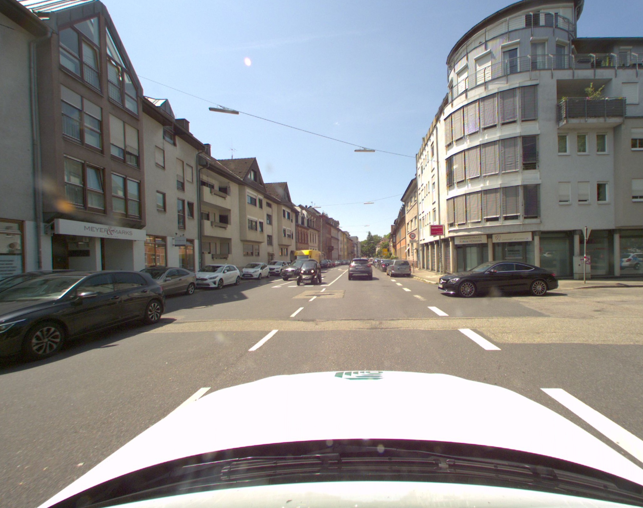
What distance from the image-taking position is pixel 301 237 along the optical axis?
56.5m

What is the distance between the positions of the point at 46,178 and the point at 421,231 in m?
27.6

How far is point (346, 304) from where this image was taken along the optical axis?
991 centimetres

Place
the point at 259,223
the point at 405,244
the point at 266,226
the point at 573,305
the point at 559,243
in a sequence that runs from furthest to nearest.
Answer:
the point at 405,244, the point at 266,226, the point at 259,223, the point at 559,243, the point at 573,305

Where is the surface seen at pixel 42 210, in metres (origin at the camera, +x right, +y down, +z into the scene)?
(-10.89, -1.68, 13.14)

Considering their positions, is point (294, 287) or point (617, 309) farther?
point (294, 287)

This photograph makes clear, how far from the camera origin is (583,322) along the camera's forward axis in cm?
620

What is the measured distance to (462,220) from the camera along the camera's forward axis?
18219mm

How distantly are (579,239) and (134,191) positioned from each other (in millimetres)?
27360

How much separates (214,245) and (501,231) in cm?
2435

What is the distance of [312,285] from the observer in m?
17.5

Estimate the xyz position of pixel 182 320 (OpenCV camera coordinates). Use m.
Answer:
(-3.61, 1.75, 8.30)

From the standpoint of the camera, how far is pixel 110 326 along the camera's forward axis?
7007 mm

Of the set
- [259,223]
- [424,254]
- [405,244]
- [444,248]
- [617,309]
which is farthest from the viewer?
[405,244]

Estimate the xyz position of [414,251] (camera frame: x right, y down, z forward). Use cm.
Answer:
(1176, -28, 3590)

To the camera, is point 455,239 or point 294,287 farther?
point 455,239

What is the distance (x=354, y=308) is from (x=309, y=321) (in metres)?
2.15

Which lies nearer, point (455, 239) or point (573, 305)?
point (573, 305)

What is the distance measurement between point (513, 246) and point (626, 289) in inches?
357

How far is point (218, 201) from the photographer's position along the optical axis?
27.7 metres

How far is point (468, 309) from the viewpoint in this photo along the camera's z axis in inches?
321

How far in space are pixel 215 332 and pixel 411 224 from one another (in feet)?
116

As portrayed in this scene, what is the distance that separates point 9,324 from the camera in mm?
5346
